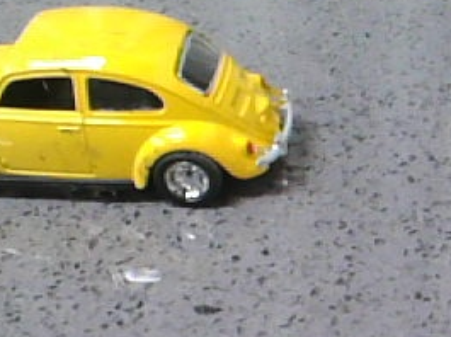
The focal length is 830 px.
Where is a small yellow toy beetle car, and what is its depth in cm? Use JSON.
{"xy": [87, 104], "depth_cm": 21.1}
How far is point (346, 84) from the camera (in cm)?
26.9
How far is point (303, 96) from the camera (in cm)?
26.4
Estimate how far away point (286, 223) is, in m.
0.21
